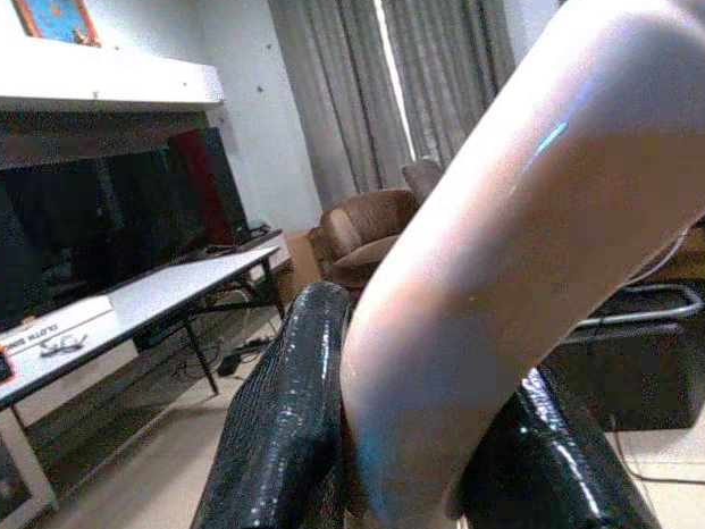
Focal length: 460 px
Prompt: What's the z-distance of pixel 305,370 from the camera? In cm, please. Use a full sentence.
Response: Looking through the camera, pixel 305,370 is about 6.1 centimetres away.

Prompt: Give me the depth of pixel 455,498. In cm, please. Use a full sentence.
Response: Along the camera's viewing axis, pixel 455,498 is 6.6 centimetres out.

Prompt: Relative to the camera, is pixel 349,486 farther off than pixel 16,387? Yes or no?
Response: No.

